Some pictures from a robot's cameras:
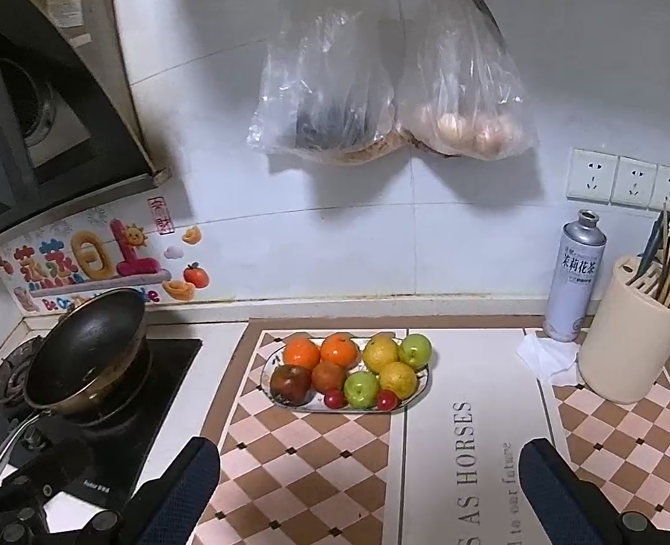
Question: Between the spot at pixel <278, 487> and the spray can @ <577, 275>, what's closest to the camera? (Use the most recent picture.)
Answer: The spot at pixel <278, 487> is nearer.

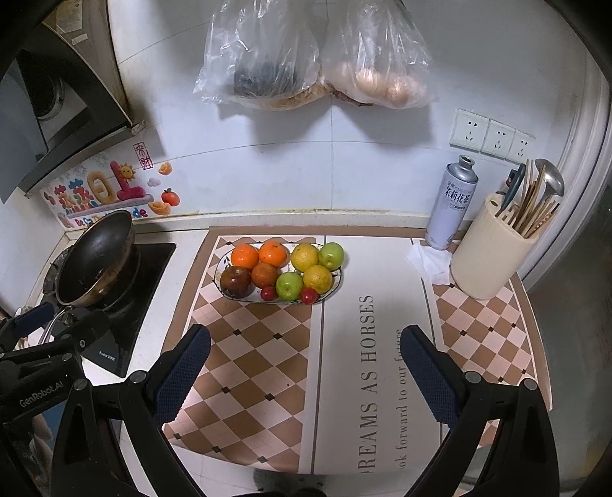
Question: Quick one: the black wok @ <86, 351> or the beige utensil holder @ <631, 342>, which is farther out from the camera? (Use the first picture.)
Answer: It would be the black wok.

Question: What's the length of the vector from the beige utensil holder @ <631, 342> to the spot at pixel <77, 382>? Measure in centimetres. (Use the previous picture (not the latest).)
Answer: Around 99.0 cm.

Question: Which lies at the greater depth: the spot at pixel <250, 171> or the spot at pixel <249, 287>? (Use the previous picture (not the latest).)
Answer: That would be the spot at pixel <249, 287>.

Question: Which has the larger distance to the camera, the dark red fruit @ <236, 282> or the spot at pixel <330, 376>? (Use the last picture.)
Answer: The dark red fruit @ <236, 282>, it's more distant.

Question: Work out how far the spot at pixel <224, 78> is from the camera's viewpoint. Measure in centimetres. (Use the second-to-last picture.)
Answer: Looks like 52.1 cm.

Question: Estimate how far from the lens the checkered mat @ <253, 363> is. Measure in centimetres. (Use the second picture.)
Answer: The depth is 40.3 cm.

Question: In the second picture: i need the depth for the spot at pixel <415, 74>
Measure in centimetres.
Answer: Somewhere near 24.1 cm.

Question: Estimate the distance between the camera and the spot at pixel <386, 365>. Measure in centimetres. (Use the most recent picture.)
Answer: Approximately 38.3 cm.

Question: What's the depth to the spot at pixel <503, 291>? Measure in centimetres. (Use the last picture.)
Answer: The spot at pixel <503, 291> sits about 44.3 cm away.

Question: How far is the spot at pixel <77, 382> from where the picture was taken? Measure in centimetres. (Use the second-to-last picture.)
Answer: The camera is 61.2 cm from the spot at pixel <77, 382>.

